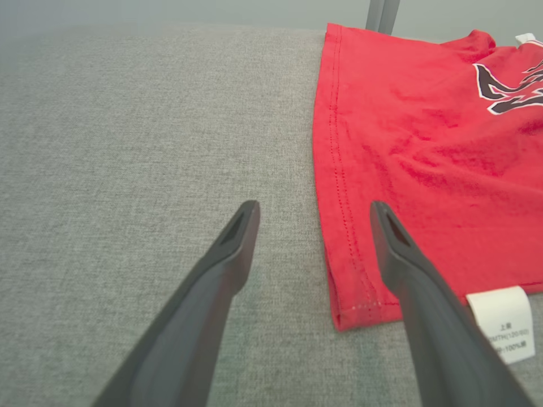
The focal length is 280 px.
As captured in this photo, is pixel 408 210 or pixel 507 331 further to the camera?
pixel 408 210

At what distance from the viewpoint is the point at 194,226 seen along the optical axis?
148 mm

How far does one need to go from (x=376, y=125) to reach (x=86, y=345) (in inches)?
7.78

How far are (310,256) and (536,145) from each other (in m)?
0.18

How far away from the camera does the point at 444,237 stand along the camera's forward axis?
0.13 m

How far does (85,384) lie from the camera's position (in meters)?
0.11

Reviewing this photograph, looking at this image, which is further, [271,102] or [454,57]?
[454,57]

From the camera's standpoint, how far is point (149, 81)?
235 millimetres

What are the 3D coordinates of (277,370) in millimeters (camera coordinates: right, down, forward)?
(3, 67, 112)

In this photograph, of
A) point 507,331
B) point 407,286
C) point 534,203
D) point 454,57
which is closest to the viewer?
point 407,286

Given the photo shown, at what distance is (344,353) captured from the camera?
0.11 metres

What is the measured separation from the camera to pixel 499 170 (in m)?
0.16

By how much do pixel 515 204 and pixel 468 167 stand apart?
0.113 ft

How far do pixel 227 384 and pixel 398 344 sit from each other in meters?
0.07

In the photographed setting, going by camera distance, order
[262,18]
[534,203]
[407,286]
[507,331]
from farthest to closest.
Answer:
[262,18] > [534,203] > [507,331] > [407,286]

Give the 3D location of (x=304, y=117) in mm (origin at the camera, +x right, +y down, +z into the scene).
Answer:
(24, -64, 198)

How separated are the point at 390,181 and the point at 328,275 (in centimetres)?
6.8

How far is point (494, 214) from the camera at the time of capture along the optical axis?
0.14 metres

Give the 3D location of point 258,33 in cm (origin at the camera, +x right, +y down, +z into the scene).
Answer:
(-1.5, -19.8, 31.4)

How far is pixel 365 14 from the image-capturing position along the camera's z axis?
1.908 ft

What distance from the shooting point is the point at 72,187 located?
16.6 centimetres

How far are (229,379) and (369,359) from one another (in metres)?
0.06
